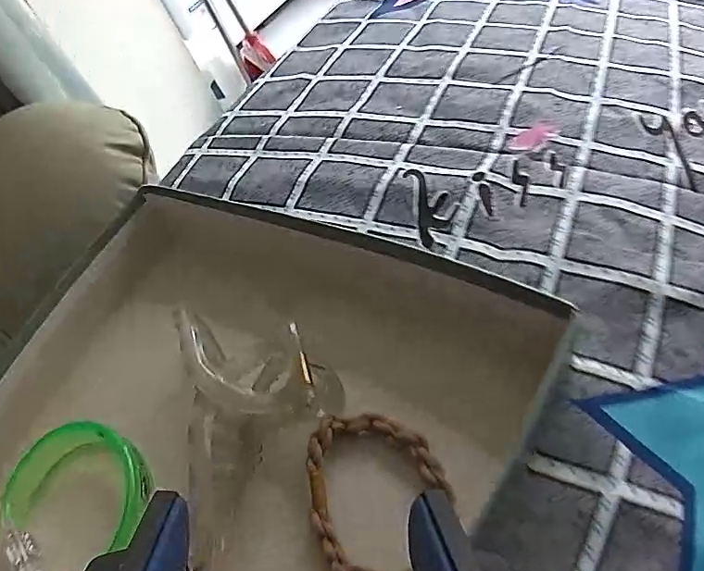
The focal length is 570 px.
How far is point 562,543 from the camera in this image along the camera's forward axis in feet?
0.496

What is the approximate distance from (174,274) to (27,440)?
106mm

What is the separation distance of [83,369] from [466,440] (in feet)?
0.578

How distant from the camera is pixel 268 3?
1692mm

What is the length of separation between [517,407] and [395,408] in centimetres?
4.2

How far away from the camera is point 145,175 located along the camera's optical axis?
0.511 meters

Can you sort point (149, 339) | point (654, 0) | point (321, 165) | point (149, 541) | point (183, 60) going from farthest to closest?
point (183, 60)
point (654, 0)
point (321, 165)
point (149, 339)
point (149, 541)

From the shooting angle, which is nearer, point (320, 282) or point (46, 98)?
point (320, 282)

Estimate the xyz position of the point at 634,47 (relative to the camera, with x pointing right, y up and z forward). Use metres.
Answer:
(0.172, 0.148, 0.294)

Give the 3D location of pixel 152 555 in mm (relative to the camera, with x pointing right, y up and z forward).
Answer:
(-34, -46, 86)

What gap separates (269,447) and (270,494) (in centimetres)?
1.8

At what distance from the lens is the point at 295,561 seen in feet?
0.545

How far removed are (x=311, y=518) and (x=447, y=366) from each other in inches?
2.71

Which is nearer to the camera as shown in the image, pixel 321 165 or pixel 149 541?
pixel 149 541

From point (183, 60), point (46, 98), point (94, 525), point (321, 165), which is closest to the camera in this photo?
point (94, 525)

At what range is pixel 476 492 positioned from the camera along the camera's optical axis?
16.5 centimetres

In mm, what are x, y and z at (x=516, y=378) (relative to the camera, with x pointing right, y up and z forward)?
(54, -29, 180)

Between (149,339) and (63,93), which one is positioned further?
(63,93)

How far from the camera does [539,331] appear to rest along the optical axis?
0.168m

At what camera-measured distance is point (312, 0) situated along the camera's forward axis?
1773 mm

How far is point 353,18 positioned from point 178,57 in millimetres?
867

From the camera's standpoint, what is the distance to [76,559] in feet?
0.604

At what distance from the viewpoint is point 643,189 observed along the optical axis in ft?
0.739
